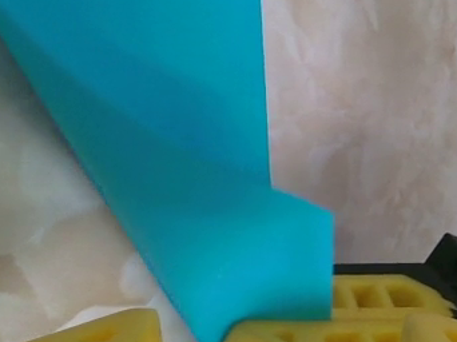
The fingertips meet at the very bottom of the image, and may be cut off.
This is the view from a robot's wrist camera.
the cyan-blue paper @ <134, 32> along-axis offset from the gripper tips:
0.049 meters
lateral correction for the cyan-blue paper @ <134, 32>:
left
